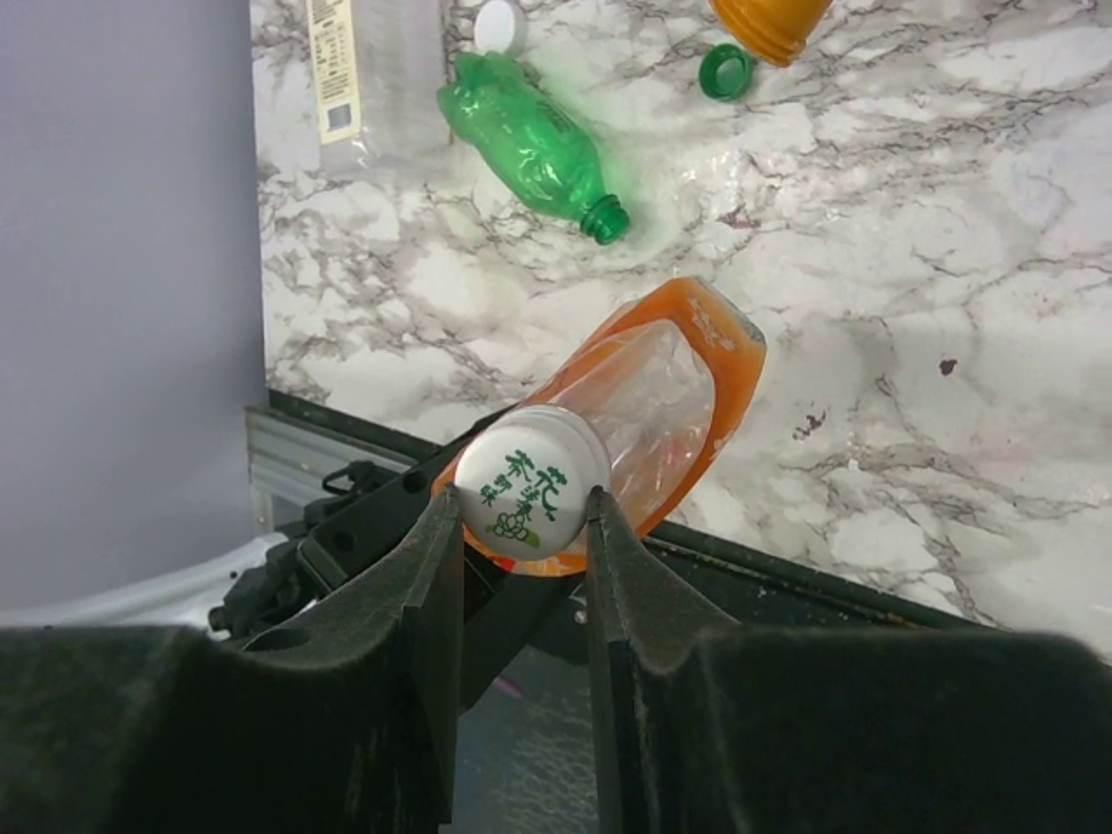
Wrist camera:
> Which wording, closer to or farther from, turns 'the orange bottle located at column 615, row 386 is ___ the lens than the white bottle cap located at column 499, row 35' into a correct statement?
closer to
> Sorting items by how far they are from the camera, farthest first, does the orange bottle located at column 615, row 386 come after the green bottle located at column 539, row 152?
yes
